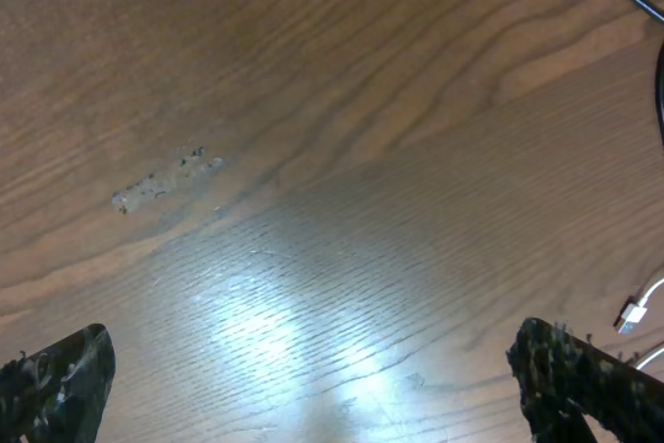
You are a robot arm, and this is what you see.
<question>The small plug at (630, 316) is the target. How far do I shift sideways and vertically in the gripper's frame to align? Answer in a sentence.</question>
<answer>In gripper coordinates, pointing the fingers straight at the small plug at (630, 316) calls for a shift of 25.7 centimetres right and 12.9 centimetres down.</answer>
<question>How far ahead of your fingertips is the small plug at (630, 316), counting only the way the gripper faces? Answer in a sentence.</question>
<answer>For the fingertips to be even with the small plug at (630, 316), the arm must advance 18.3 centimetres.</answer>
